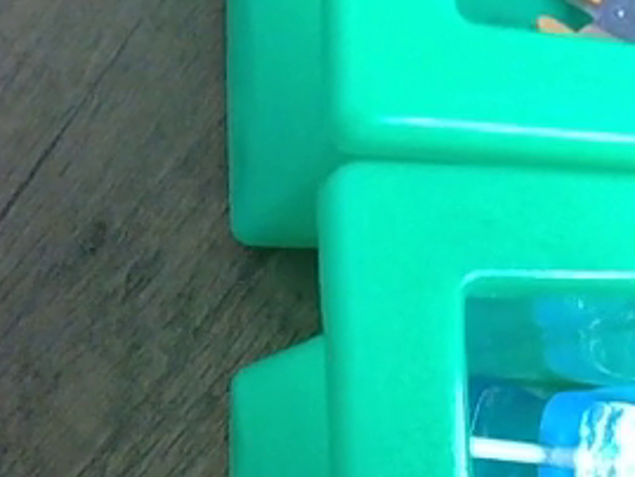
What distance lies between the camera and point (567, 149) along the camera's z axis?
7.9 centimetres

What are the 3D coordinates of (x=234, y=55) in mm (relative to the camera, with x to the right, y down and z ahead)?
(-13, -29, 146)

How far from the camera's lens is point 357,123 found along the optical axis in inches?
2.89

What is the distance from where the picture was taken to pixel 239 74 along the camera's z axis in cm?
14.2

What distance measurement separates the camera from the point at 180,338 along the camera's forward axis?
0.474 feet

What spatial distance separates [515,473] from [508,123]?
8.3cm

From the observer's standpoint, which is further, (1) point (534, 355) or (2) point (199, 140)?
(2) point (199, 140)

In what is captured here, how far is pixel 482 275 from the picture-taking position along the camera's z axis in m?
0.076

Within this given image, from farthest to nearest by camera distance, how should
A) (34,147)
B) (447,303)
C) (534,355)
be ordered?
(34,147), (534,355), (447,303)

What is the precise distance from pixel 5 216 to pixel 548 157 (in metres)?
0.091

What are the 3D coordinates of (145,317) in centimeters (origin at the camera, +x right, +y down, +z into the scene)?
(-2.7, 1.2, 14.4)

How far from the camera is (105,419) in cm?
13.8

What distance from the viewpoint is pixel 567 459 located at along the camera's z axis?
0.470 feet

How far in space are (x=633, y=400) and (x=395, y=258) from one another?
89mm

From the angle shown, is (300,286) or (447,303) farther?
(300,286)

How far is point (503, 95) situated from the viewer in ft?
0.255

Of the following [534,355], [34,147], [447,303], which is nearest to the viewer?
[447,303]

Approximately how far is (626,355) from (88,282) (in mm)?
77

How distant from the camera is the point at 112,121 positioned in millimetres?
148

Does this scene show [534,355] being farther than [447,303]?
Yes

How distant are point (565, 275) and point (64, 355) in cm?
8.5

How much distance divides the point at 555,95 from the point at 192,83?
86 mm

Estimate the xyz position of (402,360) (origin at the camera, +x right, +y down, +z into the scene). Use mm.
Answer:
(6, 9, 72)
